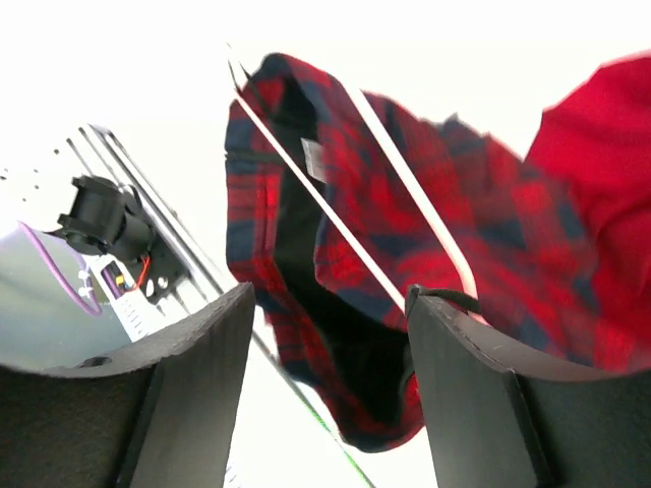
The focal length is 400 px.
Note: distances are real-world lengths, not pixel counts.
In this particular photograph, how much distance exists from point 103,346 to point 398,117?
1.674 ft

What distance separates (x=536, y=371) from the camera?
0.064 metres

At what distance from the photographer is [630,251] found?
1.282 ft

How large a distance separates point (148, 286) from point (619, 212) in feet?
1.914

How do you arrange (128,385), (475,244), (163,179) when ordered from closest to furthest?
(128,385) < (475,244) < (163,179)

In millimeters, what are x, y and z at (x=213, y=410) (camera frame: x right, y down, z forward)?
(-31, 43, 104)

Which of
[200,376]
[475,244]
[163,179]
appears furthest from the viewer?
[163,179]

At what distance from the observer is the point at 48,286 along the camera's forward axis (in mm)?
618

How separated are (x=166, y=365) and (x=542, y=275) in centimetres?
43.1

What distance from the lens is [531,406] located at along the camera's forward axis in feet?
0.199

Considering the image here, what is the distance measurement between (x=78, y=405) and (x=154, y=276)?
21.83 inches

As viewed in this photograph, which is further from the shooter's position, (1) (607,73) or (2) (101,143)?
(2) (101,143)

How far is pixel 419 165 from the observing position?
0.481m

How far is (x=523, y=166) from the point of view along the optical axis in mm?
458

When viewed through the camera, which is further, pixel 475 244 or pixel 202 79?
pixel 202 79

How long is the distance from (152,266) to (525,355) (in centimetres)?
57.1

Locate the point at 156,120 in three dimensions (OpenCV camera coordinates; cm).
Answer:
(-29.5, -21.7, 67.1)

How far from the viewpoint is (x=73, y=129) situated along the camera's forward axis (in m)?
0.705

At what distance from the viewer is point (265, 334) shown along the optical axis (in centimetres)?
49.4

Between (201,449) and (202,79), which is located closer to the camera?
(201,449)

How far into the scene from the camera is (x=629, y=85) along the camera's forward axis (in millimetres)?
470

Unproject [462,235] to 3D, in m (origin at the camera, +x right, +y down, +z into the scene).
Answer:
(0.149, -0.014, 0.448)

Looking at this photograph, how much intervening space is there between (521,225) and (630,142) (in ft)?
0.463
